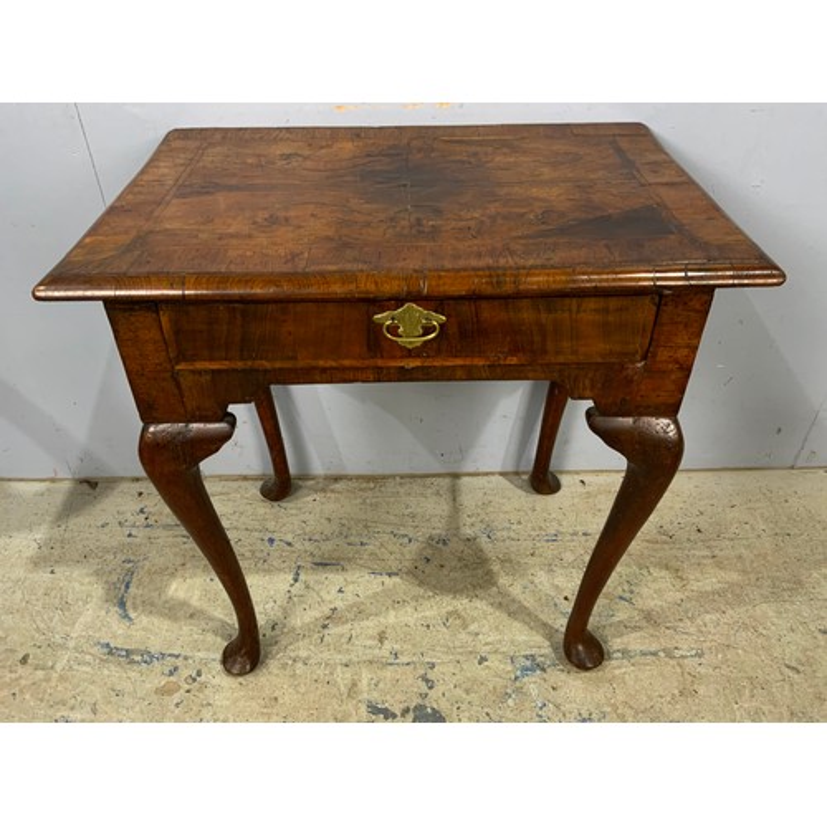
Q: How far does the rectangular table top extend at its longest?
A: 73 cm
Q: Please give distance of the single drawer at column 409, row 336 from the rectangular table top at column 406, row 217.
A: 16 cm
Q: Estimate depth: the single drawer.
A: 113 cm
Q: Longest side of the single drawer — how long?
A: 54 cm
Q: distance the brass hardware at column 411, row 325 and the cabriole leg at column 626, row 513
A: 39 cm
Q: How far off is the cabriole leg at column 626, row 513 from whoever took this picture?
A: 130 cm
